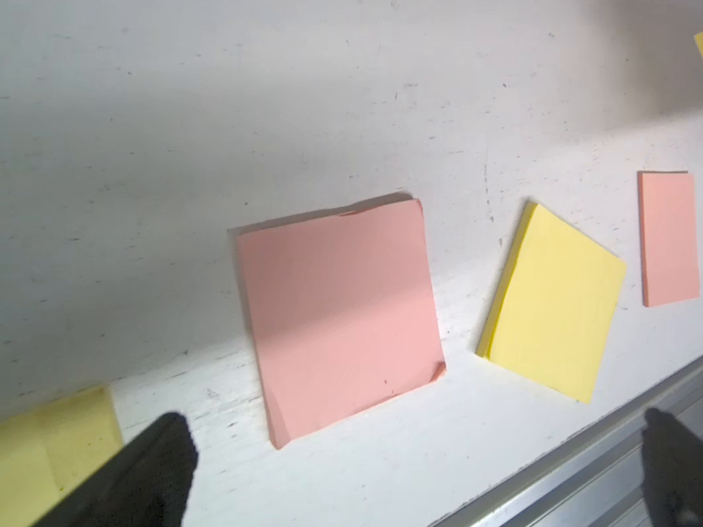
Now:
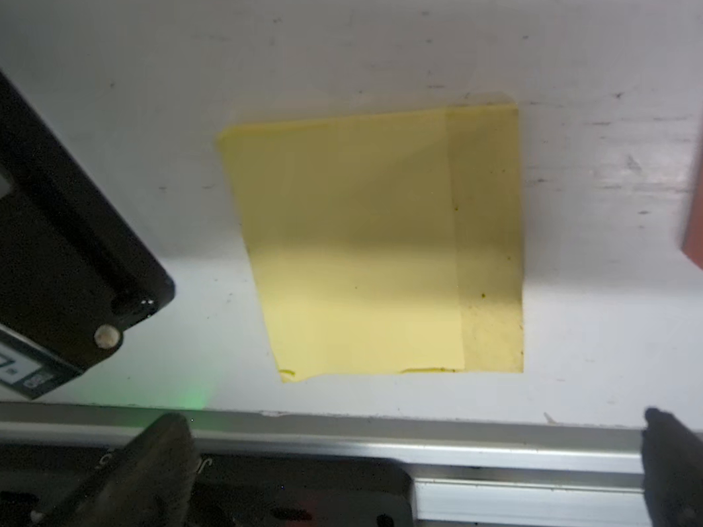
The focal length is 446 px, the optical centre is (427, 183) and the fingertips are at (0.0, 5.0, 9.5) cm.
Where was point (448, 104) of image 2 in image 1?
[40, 404]
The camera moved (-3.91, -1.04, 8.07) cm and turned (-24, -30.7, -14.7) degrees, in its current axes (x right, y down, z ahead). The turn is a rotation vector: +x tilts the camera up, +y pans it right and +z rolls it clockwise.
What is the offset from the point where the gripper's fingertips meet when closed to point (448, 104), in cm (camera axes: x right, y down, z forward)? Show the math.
Same point in image 1: (40, 404)
Lens distortion: small
With the camera's turn undone = (40, 404) rotated by (24, 30.7, 14.7) degrees = (349, 126)
Shift in x = 349 − 448 = -99 px
Pixels from centre = 349 − 427 = -78 px
Depth = (focal length × move right − pixels from centre × move ahead) ÷ shift = (446 × (-3.91) − (-78) × 8.07) ÷ (-99) = (-1743.86 − (-629.46)) ÷ (-99) = -1114.4 ÷ (-99) = 11.3 cm
Right of the camera = (x − centre x) × depth ÷ focal length = (448 − 427) × 11.3 ÷ 446 = 0.5 cm
Down from the camera = (y − centre y) × depth ÷ focal length = (104 − 183) × 11.3 ÷ 446 = -2.0 cm
Offset = (right, down, depth) − fingertips = (0.5, -2.0, 11.3) − (0.0, 5.0, 9.5) = (0.5, -7.0, 1.8) cm
If I closed now, would that point be between the fingertips? no
